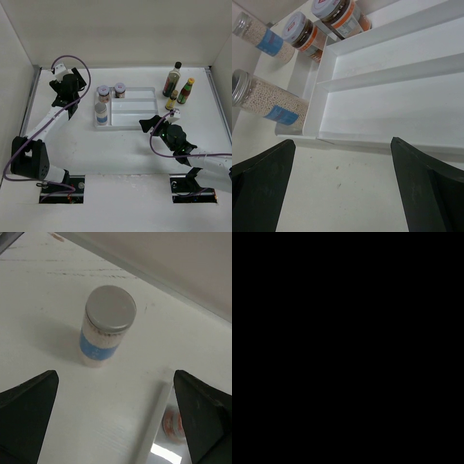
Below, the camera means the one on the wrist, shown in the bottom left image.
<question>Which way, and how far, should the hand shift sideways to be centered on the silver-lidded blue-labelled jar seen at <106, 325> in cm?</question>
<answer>1.2 cm left</answer>
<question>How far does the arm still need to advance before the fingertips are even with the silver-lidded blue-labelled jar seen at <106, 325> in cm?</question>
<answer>around 9.1 cm</answer>
